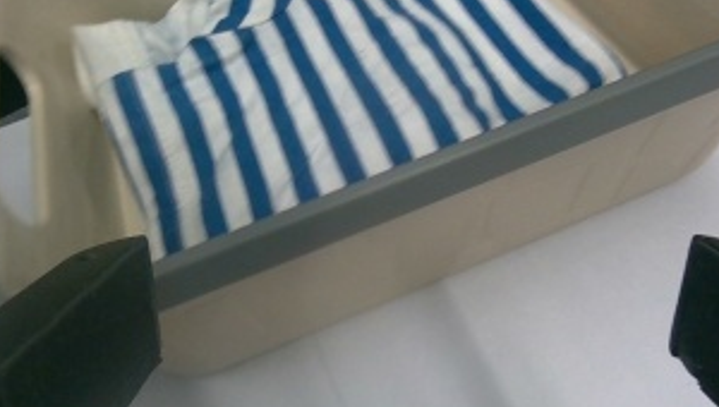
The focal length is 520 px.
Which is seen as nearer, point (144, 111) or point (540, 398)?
point (540, 398)

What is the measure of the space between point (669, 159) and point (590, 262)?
0.046 metres

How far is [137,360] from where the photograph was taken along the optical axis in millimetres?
79

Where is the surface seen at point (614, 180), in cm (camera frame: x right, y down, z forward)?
(8.8, -0.8, 17.9)

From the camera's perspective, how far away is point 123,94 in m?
0.217

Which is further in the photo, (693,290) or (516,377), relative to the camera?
(516,377)

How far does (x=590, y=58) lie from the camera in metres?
0.221

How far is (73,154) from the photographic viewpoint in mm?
215

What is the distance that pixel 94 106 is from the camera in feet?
0.810

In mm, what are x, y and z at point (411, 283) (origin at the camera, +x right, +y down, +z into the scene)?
(19, 29, 188)

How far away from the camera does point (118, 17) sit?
250 millimetres

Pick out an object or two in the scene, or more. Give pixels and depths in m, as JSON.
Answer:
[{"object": "folded blue-and-white striped cloth", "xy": [339, 92], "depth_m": 0.219}]

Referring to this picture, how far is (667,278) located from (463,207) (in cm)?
9.6

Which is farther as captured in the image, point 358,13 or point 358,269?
point 358,13

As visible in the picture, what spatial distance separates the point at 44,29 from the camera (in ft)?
0.750

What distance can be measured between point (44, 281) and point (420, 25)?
0.666ft

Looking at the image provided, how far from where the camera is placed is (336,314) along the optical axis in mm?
185

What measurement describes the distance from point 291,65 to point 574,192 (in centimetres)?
12.9
